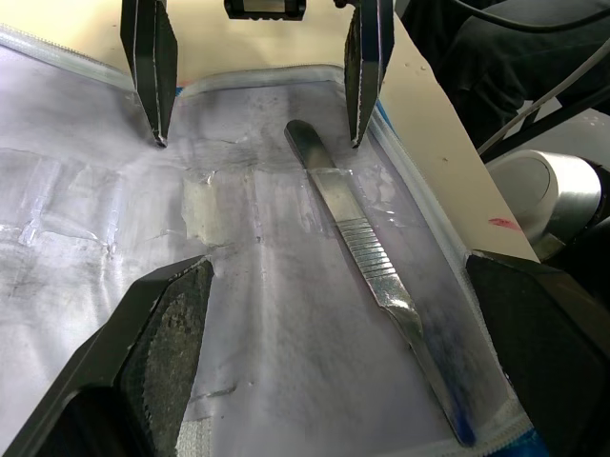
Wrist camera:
Q: Relative to the camera, is the point at [381, 248] nearer than the point at [510, 173]?
A: yep
Q: Which one is closer up, the point at [202, 60] or the point at [129, 208]?
A: the point at [129, 208]
Q: Depth estimate for the point at [19, 41], please.
A: about 15.1 cm
Q: The point at [70, 163] is how far from the camera?
A: about 11.4 cm
